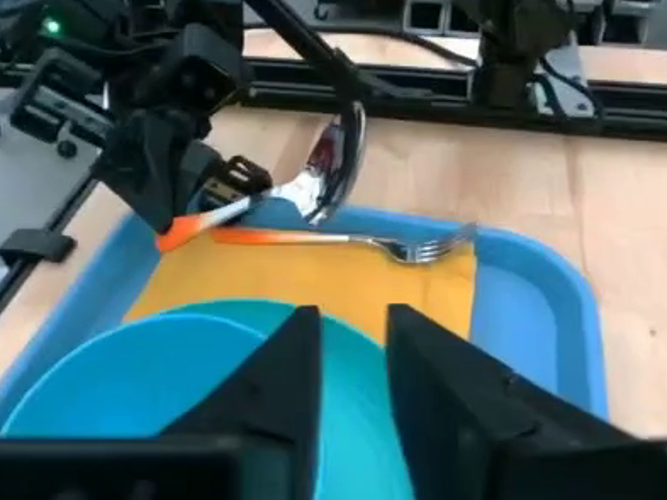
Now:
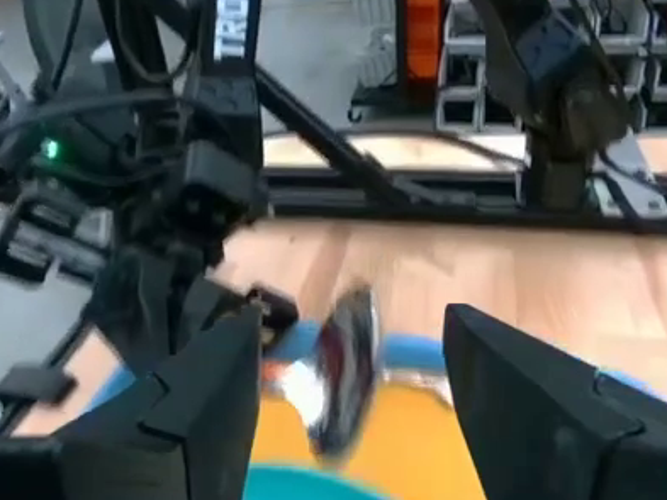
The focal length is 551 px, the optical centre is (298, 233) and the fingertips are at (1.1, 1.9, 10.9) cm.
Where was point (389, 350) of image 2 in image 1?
[347, 218]
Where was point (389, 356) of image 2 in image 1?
[347, 224]
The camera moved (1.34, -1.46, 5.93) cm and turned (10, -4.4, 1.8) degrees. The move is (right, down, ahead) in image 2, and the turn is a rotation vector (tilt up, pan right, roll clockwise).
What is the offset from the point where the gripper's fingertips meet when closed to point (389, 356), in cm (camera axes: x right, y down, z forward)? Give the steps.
Match in image 1: (347, 224)
Lens distortion: small
With the camera's turn undone = (347, 224) rotated by (-10, 4.4, -1.8) degrees = (392, 319)
Parallax in y = 319 - 356 = -37 px
Pixels from centre = 319 - 233 = 86 px
Depth = (focal length * move down - pixels from centre * move ahead) / parallax = (551 * (-1.46) - 86 * 5.93) / (-37) = (-804.46 - 509.98) / (-37) = -1314.44 / (-37) = 35.5 cm
Right of the camera = (x - centre x) * depth / focal length = (389 - 298) * 35.5 / 551 = 5.9 cm
Down from the camera = (y - centre y) * depth / focal length = (356 - 233) * 35.5 / 551 = 7.9 cm
From the fingertips = (right, down, depth) - fingertips = (5.9, 7.9, 35.5) - (1.1, 1.9, 10.9) = (4.8, 6.0, 24.6) cm
Between the fingers? no
